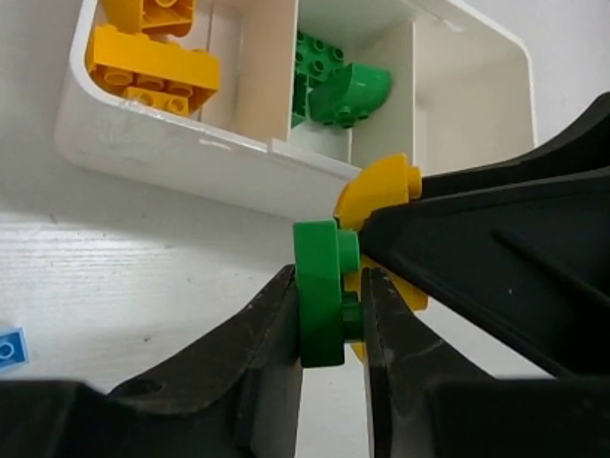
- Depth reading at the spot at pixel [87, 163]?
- 29.1 centimetres.
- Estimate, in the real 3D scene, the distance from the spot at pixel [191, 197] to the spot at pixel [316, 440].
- 15.6 centimetres.
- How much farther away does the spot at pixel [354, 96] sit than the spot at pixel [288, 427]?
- 25.3 centimetres.
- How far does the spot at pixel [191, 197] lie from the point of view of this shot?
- 32.9 centimetres.
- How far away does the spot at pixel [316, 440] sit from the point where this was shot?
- 33.9 centimetres.
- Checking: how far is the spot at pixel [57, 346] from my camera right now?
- 27.7 centimetres.
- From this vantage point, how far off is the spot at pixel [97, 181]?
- 30.2 centimetres.
